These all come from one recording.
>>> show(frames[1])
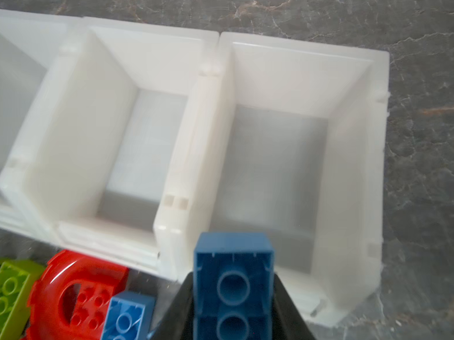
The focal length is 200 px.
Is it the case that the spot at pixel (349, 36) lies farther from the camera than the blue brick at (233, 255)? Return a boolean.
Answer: True
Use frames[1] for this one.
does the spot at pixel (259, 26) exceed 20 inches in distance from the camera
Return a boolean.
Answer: False
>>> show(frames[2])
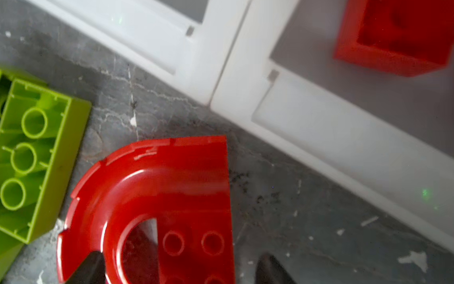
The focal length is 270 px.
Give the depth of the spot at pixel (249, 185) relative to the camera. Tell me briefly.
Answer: Looks like 5.3 inches.
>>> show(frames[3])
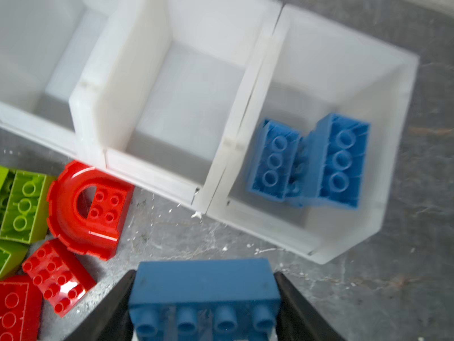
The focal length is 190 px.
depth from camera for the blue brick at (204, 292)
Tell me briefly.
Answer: That's 2.9 inches.
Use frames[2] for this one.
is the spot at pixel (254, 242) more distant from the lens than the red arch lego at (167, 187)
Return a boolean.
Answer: True
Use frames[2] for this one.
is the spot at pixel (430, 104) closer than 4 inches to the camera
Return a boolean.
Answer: False
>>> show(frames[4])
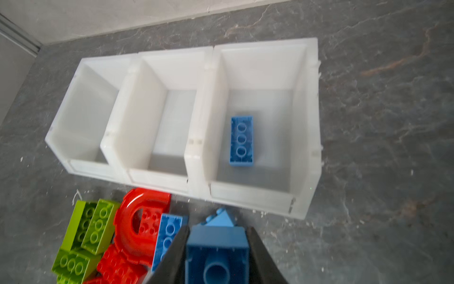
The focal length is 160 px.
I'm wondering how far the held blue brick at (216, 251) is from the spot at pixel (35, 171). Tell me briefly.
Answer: Estimated: 18.4 inches.
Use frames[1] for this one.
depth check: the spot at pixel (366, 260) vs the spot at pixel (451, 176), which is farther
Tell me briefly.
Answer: My answer is the spot at pixel (451, 176).
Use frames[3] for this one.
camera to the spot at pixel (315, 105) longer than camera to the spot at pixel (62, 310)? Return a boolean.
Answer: True
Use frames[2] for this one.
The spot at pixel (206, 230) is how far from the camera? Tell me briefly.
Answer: Its depth is about 4.4 inches.
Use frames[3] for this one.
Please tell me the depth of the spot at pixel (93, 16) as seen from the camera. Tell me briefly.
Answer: 8.9 inches or so.
